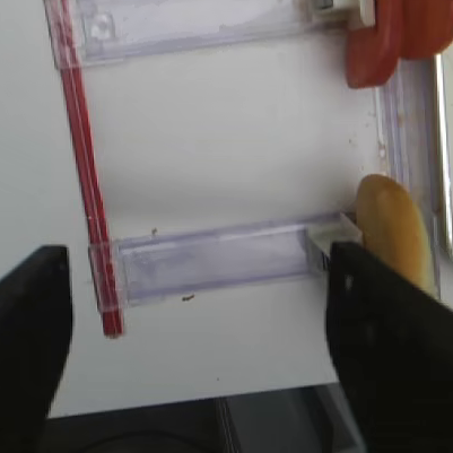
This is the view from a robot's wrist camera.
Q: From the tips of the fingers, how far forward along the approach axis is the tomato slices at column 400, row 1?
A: 14.8 cm in the pointing direction.
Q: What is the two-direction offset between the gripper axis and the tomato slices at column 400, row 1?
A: About 9.0 cm to the right and 4.4 cm up.
